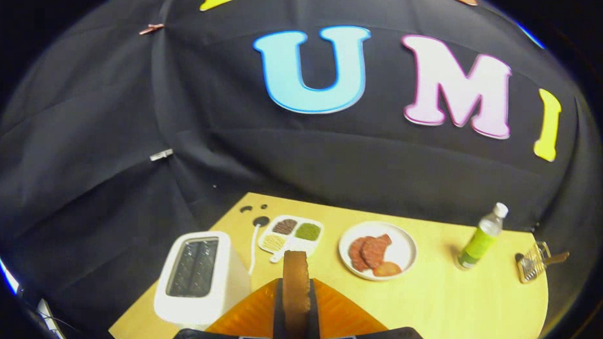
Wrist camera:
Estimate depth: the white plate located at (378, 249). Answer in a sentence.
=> In this image, the depth of the white plate located at (378, 249) is roughly 18.0 inches.
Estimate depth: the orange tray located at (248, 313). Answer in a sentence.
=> In this image, the depth of the orange tray located at (248, 313) is roughly 3.2 inches.
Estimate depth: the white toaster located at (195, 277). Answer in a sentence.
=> In this image, the depth of the white toaster located at (195, 277) is roughly 10.3 inches.
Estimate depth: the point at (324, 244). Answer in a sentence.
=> In this image, the depth of the point at (324, 244) is roughly 20.9 inches.
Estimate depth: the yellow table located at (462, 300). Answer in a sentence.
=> In this image, the depth of the yellow table located at (462, 300) is roughly 11.2 inches.
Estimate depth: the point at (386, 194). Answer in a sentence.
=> In this image, the depth of the point at (386, 194) is roughly 25.0 inches.
